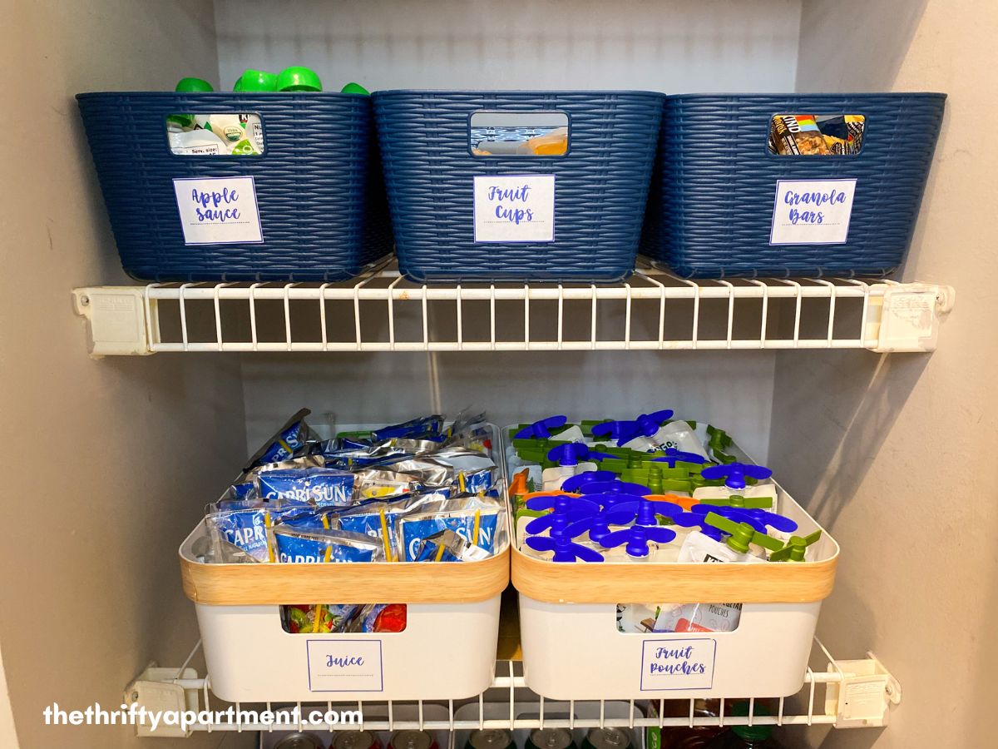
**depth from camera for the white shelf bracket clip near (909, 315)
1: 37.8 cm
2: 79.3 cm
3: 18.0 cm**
2

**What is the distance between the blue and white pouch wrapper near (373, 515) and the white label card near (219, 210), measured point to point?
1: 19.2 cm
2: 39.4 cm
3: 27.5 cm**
3

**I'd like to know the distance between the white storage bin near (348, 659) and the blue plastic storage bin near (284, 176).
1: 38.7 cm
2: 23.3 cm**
1

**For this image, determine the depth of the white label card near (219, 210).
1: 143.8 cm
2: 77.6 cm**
2

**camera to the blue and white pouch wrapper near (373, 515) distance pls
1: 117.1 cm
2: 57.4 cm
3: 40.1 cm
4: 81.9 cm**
4

